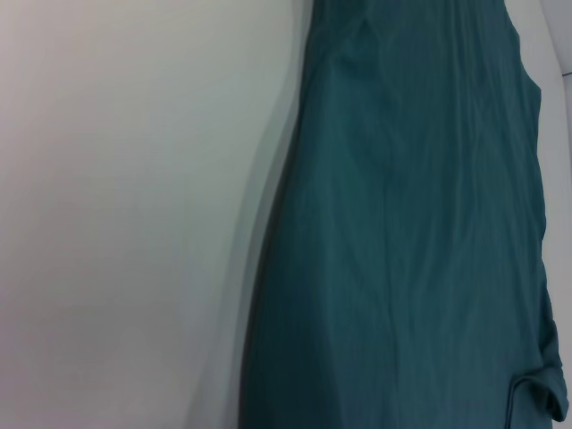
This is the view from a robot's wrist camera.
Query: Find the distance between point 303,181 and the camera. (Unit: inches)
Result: about 8.9 inches
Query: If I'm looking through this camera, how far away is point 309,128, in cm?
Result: about 23.8 centimeters
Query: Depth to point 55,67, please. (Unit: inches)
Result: about 5.6 inches
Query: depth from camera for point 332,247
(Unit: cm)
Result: about 23.8 centimeters
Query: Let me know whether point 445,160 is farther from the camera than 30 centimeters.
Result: yes
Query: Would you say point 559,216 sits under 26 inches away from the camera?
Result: no
